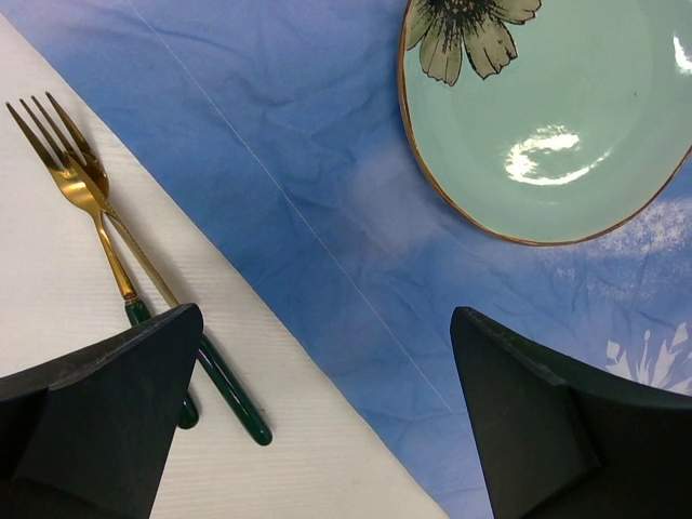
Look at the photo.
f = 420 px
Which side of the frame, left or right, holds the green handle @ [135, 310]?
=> left
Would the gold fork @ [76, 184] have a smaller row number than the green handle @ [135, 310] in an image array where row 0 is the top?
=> yes
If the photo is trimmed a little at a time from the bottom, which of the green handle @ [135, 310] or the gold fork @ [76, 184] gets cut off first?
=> the green handle
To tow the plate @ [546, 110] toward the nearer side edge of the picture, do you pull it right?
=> yes
